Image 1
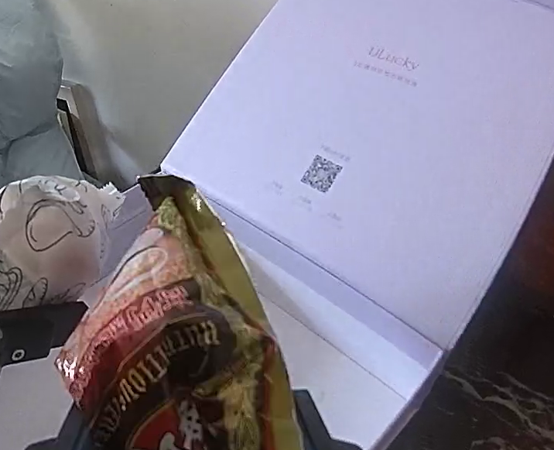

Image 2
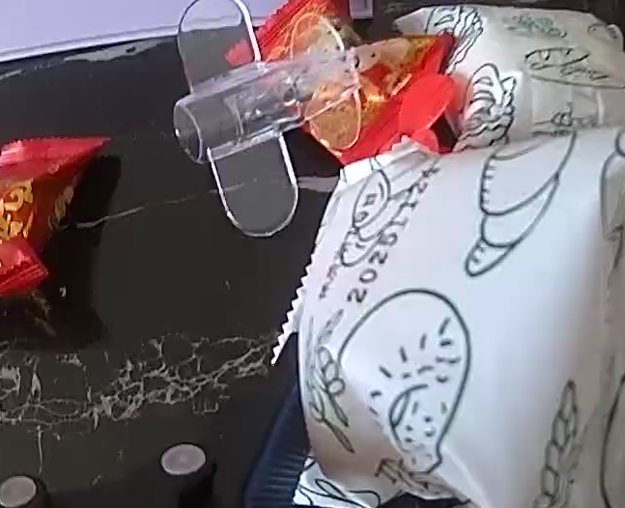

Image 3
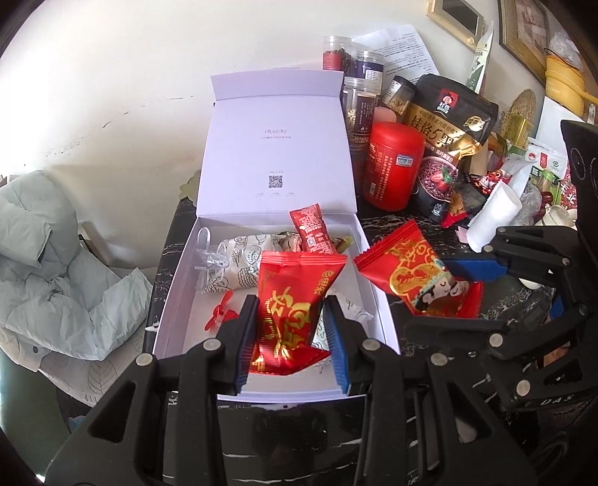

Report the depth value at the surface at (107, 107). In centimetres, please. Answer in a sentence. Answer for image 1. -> The camera's distance to the surface at (107, 107) comes out to 80.1 centimetres.
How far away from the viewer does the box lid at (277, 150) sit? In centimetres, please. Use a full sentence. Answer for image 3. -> The box lid at (277, 150) appears at a camera distance of 32.2 centimetres.
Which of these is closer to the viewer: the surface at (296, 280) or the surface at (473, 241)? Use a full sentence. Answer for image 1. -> From the camera's viewpoint, the closer of the surface at (296, 280) and the surface at (473, 241) is the surface at (473, 241).
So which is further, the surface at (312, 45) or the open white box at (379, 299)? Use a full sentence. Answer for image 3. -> Between the surface at (312, 45) and the open white box at (379, 299), the more distant from the lens is the surface at (312, 45).
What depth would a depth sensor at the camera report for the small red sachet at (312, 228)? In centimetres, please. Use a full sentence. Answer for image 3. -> The camera's distance to the small red sachet at (312, 228) comes out to 27.0 centimetres.
